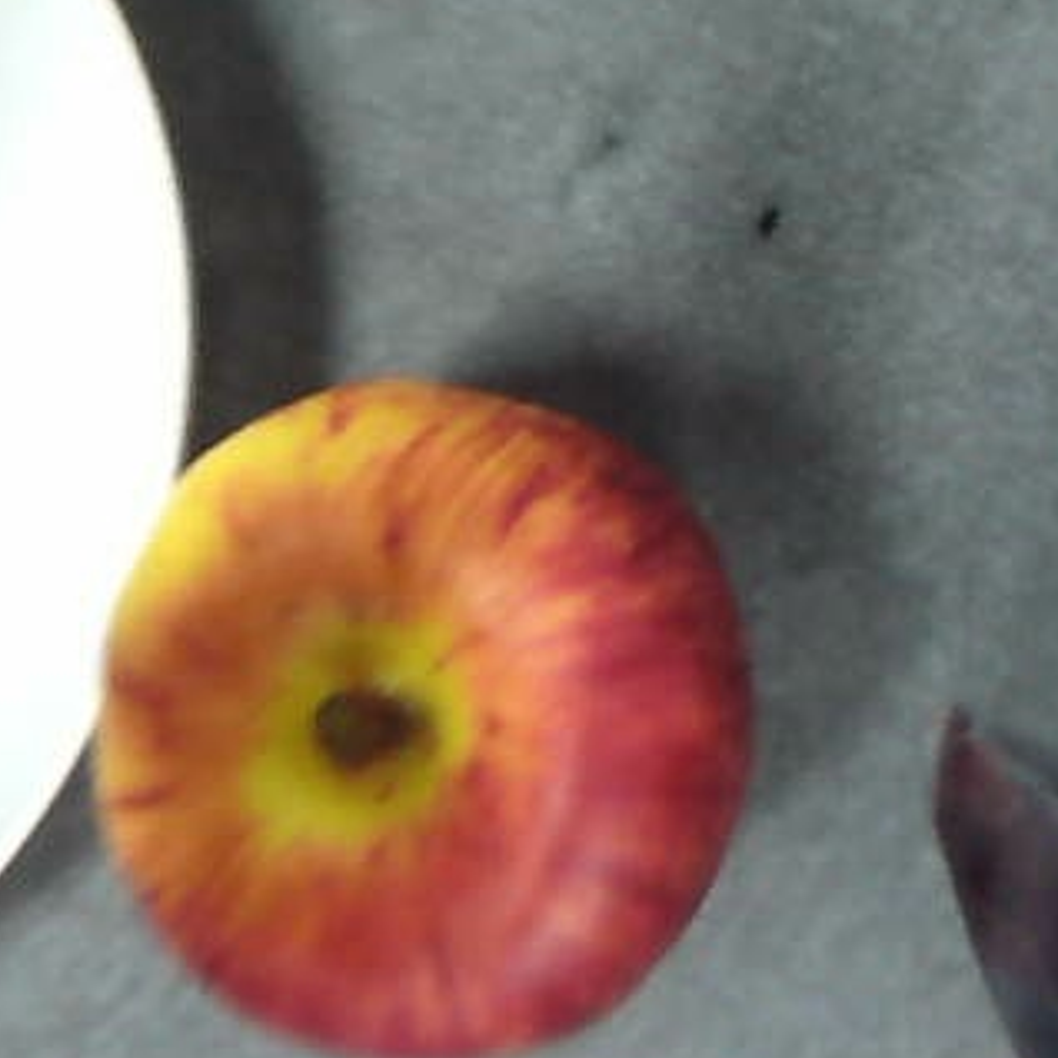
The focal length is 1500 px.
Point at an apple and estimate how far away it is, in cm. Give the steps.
Location: (424, 730)
Opposite edges: (315, 1043), (528, 405)
Size in the image = √((528 − 315)² + (1043 − 405)²) = 673 px
True size ≈ 6.5 cm
Distance = focal length × true size ÷ size in the image = 1500 × 6.5 ÷ 673 = 14.5 cm
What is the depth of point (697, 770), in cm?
13.8
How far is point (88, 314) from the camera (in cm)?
20.6
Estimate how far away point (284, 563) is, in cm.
14.5
